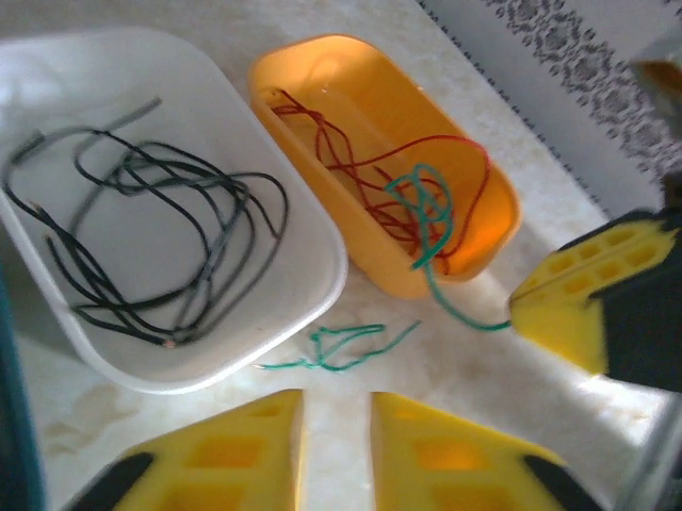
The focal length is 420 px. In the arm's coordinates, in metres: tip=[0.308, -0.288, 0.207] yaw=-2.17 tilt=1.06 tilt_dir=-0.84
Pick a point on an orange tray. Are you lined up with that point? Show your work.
Orange tray: at (405, 279)
Spot straight below the gripper: (207, 475)
Error right in the picture ≈ 0.116 m
Error up in the picture ≈ 0.131 m
Picture right, in the arm's axes = (cos(yaw), sin(yaw)) = (cos(-2.17), sin(-2.17)) = (-0.564, -0.826)
Picture up, in the arm's axes = (-sin(yaw), cos(yaw)) = (0.826, -0.564)
Move = error right × picture right + error up × picture up = 0.116 × (-0.564, -0.826) + 0.131 × (0.826, -0.564) = (0.043, -0.170) m
Target = tip + move = (0.308, -0.288) + (0.043, -0.170) = (0.351, -0.458) m
Distance to move = √(0.043² + (-0.170)²) = 0.175 m
Lined up (within 0.02 m)? 0.175 ≥ 0.02, so no
